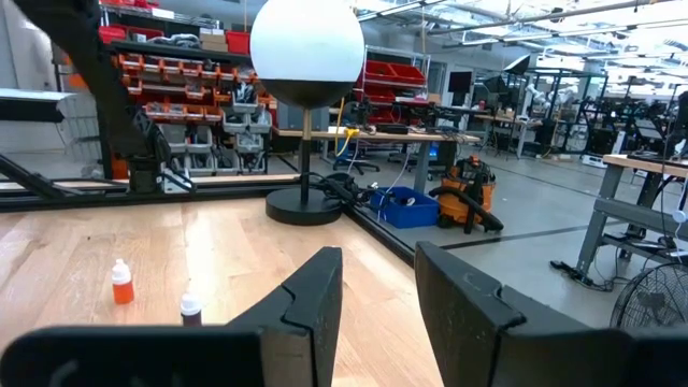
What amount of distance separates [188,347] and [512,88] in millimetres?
5842

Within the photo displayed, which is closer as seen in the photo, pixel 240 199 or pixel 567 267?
pixel 240 199

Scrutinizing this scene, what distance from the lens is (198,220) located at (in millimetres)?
626

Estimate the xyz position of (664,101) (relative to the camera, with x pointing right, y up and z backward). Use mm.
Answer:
(4130, 1215, -4478)

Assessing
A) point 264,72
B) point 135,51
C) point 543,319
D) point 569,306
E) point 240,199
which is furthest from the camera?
point 135,51

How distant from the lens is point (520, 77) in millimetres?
5217

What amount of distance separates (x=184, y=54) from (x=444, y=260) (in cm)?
253.0

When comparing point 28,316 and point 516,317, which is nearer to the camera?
point 516,317

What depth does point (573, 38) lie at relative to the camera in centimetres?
521.5

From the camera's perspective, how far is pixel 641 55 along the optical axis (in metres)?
5.033

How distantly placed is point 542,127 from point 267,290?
5.751 meters

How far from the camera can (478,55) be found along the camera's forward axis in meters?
5.431

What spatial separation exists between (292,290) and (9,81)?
610.8 cm

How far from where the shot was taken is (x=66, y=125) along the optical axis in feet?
8.501

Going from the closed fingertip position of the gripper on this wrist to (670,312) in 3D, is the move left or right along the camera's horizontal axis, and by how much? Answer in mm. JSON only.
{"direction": "right", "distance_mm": 1321}

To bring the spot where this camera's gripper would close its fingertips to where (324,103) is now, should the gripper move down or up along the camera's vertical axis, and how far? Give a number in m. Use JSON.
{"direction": "up", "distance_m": 0.183}

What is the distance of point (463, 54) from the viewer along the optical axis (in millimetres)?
5409

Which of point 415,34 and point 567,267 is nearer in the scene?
point 567,267

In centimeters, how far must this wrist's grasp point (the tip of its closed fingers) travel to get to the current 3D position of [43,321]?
40.7

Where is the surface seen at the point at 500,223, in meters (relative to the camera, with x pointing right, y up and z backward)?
(1.260, -0.229, -2.846)

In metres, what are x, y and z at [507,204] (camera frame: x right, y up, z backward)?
(1.698, -0.102, -3.656)

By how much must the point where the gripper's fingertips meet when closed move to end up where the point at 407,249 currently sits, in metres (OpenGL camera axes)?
(0.085, -0.067, -0.433)

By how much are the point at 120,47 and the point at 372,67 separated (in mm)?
2478

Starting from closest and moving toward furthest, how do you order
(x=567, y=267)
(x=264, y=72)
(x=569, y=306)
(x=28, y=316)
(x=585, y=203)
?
(x=28, y=316)
(x=264, y=72)
(x=569, y=306)
(x=567, y=267)
(x=585, y=203)

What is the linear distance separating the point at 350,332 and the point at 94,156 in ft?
9.881

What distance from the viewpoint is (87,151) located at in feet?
8.640

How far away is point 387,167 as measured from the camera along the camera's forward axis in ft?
14.085
